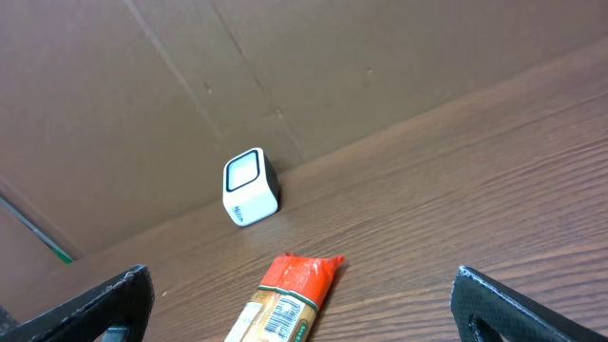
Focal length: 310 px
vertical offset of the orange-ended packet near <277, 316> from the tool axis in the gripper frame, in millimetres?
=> 179 mm down
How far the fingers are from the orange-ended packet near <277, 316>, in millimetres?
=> 226 mm
